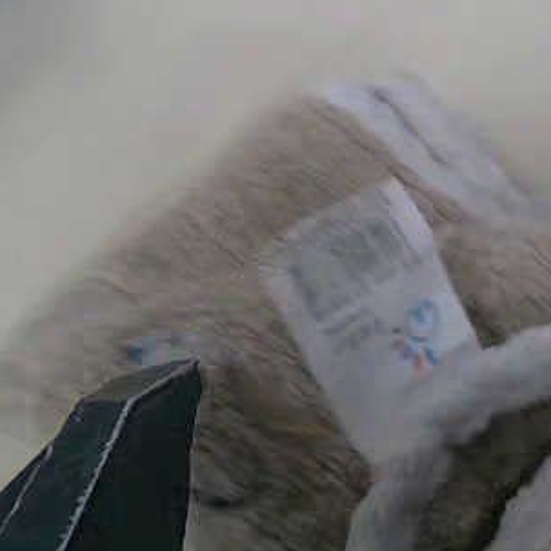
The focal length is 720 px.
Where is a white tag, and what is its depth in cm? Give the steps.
Pixel: (364, 299)
Opposite edges: (305, 357), (450, 281)
Size in the image = √((450 − 305)² + (357 − 281)²) = 164 px
True size ≈ 2.6 cm
Depth = focal length × true size / size in the image = 720 × 2.6 / 164 = 11.4 cm
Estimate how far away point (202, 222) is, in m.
0.140
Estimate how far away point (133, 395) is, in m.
0.079
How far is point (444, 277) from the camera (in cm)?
11.7
